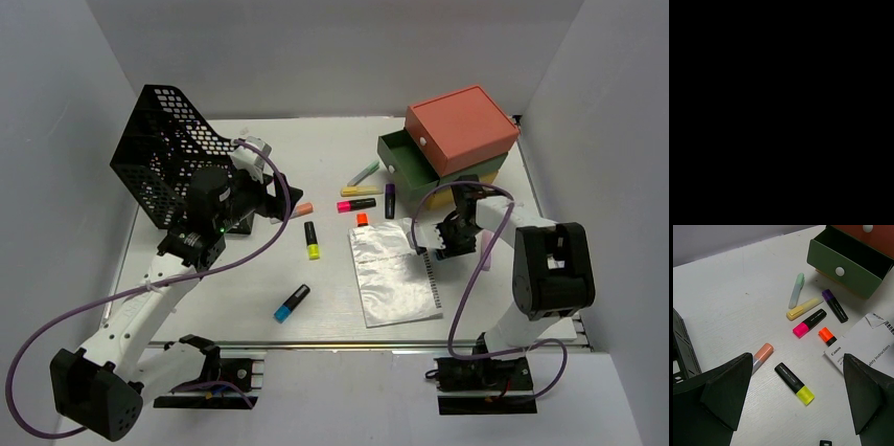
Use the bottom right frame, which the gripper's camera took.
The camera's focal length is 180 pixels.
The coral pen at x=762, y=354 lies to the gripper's left.
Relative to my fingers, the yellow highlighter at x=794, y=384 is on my left.
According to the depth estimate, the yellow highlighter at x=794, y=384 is 0.384 metres from the camera.
